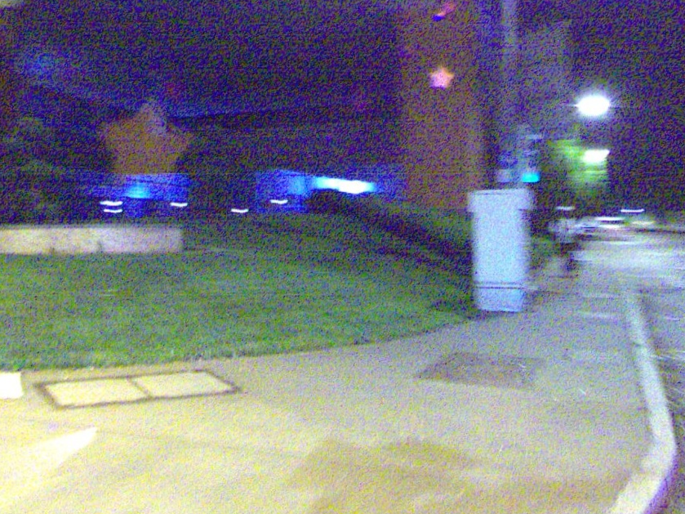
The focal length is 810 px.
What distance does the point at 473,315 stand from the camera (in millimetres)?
12243

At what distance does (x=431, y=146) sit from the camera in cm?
3844

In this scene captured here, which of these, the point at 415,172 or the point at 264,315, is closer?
the point at 264,315

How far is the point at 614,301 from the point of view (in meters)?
15.1

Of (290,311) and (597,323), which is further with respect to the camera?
(597,323)

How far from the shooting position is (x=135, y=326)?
8.49m

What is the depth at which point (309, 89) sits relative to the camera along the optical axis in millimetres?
59437

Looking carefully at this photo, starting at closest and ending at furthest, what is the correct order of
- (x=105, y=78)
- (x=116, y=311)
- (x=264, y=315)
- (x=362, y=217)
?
(x=116, y=311)
(x=264, y=315)
(x=362, y=217)
(x=105, y=78)

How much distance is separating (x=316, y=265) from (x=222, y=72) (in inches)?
1578

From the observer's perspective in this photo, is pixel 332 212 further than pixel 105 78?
No

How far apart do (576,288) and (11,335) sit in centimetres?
1277

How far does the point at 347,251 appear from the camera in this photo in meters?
18.5

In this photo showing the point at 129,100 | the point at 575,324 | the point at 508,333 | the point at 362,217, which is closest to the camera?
the point at 508,333

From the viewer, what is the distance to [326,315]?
10.0 meters

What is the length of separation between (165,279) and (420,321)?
330 cm

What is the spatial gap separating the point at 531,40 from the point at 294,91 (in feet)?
141

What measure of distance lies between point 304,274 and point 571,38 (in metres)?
9.21

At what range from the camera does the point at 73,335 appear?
8.02 meters

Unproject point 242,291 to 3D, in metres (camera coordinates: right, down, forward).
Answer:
(-1.29, 0.42, 10.36)

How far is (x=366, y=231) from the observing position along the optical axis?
22.4 metres

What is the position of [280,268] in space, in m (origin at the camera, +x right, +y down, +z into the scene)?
(-0.96, 0.17, 12.43)

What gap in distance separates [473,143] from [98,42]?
2096 cm

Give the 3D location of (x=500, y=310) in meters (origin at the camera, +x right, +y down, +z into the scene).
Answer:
(2.42, 0.78, 13.01)
